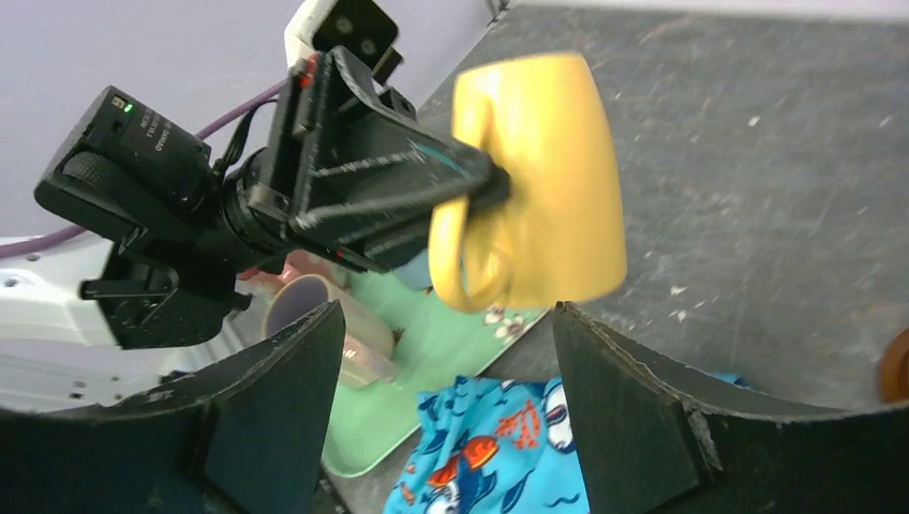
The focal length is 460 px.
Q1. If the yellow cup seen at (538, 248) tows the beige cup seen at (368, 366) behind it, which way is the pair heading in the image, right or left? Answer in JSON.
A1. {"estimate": "right"}

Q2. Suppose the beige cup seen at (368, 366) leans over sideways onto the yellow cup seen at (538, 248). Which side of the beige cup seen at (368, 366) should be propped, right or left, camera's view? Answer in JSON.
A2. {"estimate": "right"}

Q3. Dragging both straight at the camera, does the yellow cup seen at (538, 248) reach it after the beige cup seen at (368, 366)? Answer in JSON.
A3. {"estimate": "no"}

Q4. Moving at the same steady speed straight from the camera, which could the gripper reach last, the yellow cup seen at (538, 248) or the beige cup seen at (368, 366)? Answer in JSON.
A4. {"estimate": "the beige cup"}

